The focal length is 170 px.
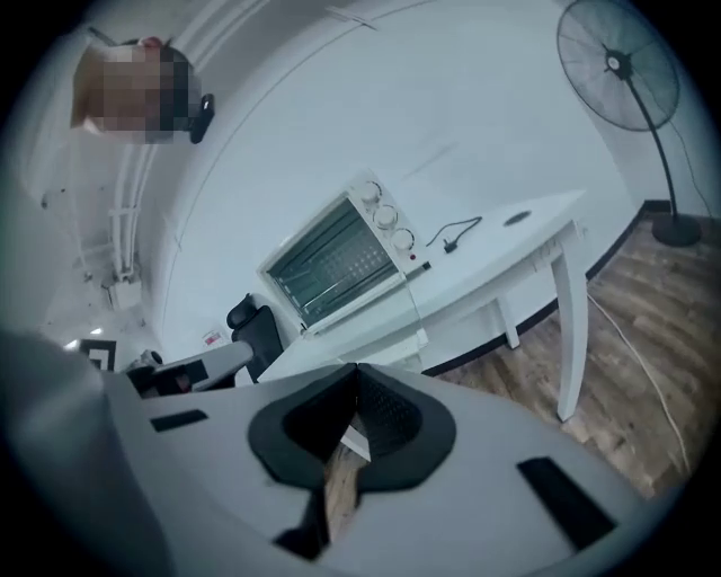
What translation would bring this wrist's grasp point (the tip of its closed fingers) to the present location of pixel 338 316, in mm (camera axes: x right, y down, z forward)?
(-47, 27, 323)

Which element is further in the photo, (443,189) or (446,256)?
(443,189)

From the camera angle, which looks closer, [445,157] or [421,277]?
[421,277]

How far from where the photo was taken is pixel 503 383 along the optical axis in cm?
59.7

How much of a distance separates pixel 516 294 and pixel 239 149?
186.5cm

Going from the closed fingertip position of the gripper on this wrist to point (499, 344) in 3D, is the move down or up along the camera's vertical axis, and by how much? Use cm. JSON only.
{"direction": "down", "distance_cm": 27.7}

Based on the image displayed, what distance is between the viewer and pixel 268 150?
0.767m

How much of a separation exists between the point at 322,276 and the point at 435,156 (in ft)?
2.403

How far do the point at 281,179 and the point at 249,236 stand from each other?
16.51 inches

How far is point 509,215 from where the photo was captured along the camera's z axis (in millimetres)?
304

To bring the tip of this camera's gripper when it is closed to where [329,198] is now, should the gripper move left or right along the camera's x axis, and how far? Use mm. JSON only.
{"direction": "left", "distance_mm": 60}

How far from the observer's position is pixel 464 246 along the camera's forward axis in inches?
13.65

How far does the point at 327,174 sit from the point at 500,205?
842 mm

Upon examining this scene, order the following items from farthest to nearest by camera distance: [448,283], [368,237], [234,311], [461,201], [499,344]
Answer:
[234,311] → [499,344] → [461,201] → [368,237] → [448,283]

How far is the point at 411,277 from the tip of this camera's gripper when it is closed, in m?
0.306

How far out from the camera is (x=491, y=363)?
0.723 m

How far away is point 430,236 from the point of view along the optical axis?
0.727m

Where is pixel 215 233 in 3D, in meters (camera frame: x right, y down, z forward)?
(-1.106, -0.395, 1.042)

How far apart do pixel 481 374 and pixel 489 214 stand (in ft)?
2.566

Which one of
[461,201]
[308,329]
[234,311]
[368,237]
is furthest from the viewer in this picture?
[234,311]

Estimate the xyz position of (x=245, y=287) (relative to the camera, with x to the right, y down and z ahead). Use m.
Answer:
(-0.846, 0.021, 1.112)

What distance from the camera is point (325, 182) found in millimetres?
766

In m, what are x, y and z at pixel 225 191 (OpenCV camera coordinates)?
(-0.937, -0.661, 0.913)

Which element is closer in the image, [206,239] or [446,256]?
[446,256]

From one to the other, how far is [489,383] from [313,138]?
5.043ft

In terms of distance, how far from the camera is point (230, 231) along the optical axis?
3.273ft

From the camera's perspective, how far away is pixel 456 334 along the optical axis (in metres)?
0.808
